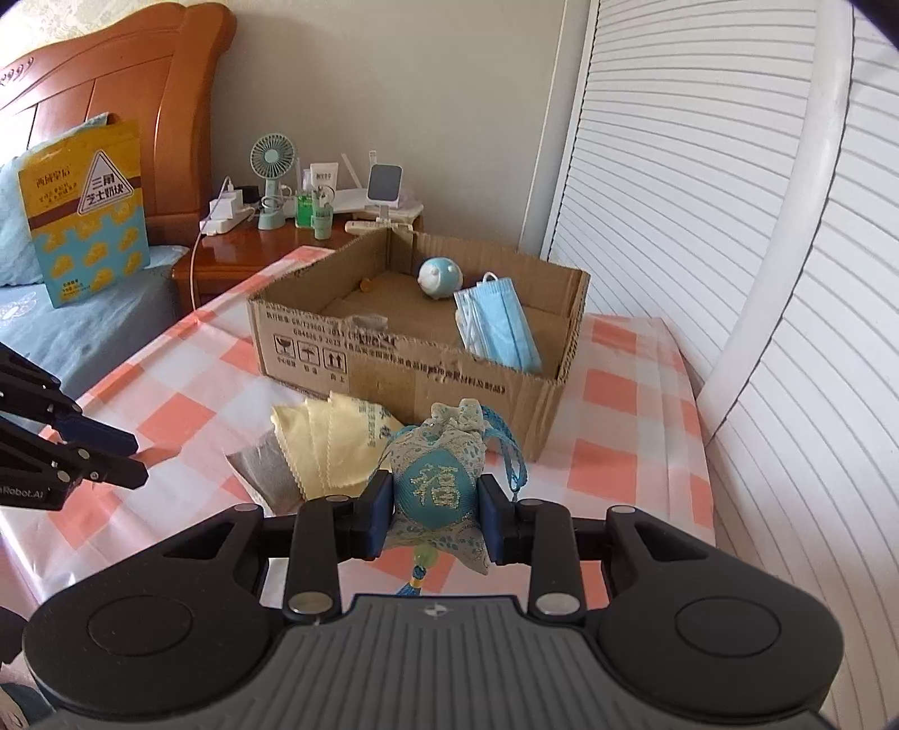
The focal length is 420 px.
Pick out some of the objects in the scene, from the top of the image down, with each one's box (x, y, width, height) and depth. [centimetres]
1. green mini fan: [250, 133, 46, 97], 72.4 cm
2. white tube: [310, 162, 29, 29], 69.1 cm
3. green bottle: [295, 168, 18, 61], 78.4 cm
4. white power strip: [199, 205, 56, 31], 75.1 cm
5. wooden nightstand: [171, 216, 184, 98], 66.3 cm
6. cardboard box: [248, 229, 341, 231], 34.8 cm
7. light blue ball: [417, 257, 46, 42], 43.7 cm
8. blue face mask: [455, 272, 87, 101], 33.6 cm
9. yellow cloth: [271, 393, 131, 107], 27.2 cm
10. gray cloth: [226, 430, 76, 85], 25.8 cm

